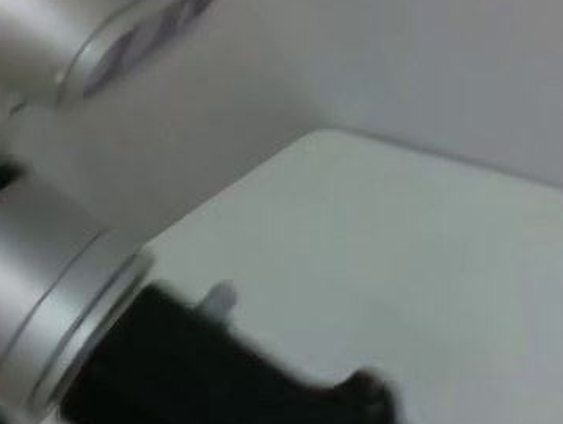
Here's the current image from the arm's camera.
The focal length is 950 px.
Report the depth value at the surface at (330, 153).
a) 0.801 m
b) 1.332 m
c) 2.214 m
a) 0.801 m
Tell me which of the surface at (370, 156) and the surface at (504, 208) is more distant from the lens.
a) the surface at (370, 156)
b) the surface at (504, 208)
a) the surface at (370, 156)
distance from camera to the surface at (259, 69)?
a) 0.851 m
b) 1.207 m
a) 0.851 m
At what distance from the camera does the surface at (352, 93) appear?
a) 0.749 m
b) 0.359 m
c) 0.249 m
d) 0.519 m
a) 0.749 m
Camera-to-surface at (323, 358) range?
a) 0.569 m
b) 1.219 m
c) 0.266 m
a) 0.569 m
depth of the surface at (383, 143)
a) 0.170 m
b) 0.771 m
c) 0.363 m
b) 0.771 m
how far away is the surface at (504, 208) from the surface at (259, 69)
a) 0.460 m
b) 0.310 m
b) 0.310 m
